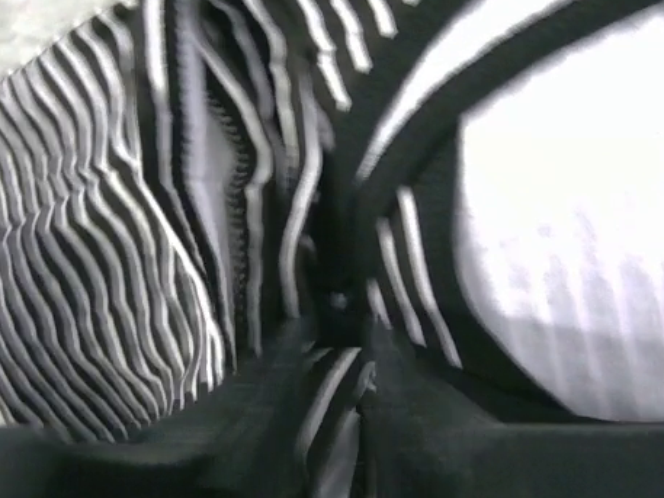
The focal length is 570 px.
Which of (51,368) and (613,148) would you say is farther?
(51,368)

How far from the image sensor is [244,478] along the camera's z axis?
0.095 metres

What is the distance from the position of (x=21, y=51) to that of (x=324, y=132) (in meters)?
0.141

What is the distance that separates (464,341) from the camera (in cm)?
16.3

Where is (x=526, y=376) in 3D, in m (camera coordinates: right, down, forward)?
(0.054, 0.036, 0.156)

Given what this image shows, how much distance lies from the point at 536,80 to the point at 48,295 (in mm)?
215

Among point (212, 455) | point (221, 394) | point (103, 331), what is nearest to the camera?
point (212, 455)

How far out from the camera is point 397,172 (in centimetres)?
16.3

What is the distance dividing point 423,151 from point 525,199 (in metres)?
0.031

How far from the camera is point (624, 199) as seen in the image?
0.447 feet

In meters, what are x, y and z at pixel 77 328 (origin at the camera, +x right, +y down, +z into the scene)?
(-0.108, 0.034, 0.246)

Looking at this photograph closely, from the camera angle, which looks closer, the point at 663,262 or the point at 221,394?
the point at 221,394

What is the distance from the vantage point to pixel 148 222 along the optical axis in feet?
0.694

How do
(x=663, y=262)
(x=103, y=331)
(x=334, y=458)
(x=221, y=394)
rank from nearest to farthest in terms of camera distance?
(x=221, y=394)
(x=663, y=262)
(x=334, y=458)
(x=103, y=331)

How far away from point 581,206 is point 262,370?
8.9 centimetres

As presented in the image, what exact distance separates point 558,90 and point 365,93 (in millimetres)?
53

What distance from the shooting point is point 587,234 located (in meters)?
0.142

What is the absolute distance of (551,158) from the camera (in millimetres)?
143

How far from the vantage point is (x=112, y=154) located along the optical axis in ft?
0.706

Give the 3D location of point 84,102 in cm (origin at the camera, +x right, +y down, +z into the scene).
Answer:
(-9.3, -5.5, 21.9)

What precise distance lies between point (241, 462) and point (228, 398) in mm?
11

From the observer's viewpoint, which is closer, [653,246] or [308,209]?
[653,246]

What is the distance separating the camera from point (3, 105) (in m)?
0.242
